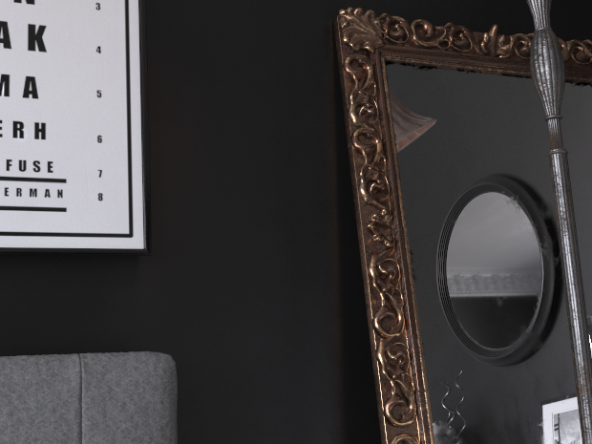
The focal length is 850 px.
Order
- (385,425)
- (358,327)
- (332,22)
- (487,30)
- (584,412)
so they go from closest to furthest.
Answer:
(584,412) < (385,425) < (358,327) < (332,22) < (487,30)

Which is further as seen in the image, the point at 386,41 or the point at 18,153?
the point at 386,41

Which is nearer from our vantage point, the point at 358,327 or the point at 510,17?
the point at 358,327

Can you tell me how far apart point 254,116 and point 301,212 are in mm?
272

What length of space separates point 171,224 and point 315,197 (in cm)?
39

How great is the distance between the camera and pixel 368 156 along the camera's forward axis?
2187 mm

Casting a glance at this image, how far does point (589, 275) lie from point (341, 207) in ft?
2.44

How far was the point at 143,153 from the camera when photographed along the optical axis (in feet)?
6.40

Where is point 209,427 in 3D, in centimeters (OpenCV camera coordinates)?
(-20, 47, 195)

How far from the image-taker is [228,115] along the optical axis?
6.95 feet

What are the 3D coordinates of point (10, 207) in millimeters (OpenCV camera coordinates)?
(-619, -31, 1810)

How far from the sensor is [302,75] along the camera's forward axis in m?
2.23

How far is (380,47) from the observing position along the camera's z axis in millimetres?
2271

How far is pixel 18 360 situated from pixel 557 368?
4.49 ft

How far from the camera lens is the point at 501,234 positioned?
2295mm

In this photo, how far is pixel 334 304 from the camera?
2142 mm

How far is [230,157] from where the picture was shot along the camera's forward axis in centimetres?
210

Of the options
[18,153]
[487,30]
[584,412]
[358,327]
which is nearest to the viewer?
[584,412]

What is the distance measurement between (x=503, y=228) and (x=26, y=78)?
1.29 meters

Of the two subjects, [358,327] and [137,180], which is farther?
[358,327]

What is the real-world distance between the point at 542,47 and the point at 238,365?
0.98 metres

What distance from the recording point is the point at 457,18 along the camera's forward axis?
8.12 ft

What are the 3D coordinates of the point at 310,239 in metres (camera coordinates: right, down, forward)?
(0.04, 0.04, 2.15)
